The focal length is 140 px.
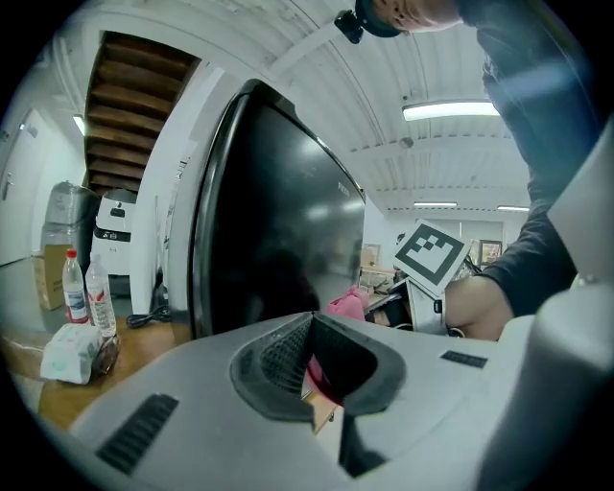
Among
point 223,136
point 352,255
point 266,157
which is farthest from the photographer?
point 352,255

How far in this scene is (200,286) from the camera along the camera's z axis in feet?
0.35

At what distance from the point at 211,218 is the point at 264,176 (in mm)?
66

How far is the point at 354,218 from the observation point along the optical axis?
1.131 feet

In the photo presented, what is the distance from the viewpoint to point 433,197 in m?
3.27

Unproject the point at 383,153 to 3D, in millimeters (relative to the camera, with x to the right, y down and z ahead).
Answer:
(1252, -1496, 2100)

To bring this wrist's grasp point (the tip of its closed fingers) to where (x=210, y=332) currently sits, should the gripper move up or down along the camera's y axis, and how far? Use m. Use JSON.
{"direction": "down", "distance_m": 0.032}

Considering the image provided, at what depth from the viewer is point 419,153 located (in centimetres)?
202.4

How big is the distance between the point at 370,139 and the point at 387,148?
12.36 inches

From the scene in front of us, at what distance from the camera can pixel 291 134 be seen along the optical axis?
155mm

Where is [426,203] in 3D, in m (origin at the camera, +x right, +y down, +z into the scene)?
(3.219, -1.042, 3.307)

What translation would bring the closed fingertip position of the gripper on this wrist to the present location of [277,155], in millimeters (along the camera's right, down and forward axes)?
(-44, -149, 36)

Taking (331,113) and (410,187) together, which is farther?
(410,187)

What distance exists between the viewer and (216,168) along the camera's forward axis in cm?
10.4

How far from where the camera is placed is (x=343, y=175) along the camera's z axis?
0.28 metres

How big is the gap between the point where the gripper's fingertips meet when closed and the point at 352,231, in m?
0.26

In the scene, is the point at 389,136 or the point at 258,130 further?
the point at 389,136

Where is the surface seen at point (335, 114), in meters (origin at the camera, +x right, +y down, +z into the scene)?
(0.362, -1.804, 1.653)

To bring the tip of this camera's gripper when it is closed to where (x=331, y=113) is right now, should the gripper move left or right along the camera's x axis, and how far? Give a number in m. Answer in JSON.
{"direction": "right", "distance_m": 0.298}

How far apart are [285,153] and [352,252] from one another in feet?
0.92

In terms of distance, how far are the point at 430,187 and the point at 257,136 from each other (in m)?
4.49

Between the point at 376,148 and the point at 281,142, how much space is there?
2.79 meters

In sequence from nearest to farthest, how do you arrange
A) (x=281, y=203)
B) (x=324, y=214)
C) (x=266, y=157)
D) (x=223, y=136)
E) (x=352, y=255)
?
(x=223, y=136)
(x=266, y=157)
(x=281, y=203)
(x=324, y=214)
(x=352, y=255)

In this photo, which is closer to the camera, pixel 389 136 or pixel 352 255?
pixel 352 255

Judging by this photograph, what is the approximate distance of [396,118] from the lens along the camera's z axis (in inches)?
57.60

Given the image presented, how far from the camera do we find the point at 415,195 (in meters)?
3.49

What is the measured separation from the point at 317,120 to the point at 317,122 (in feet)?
0.09
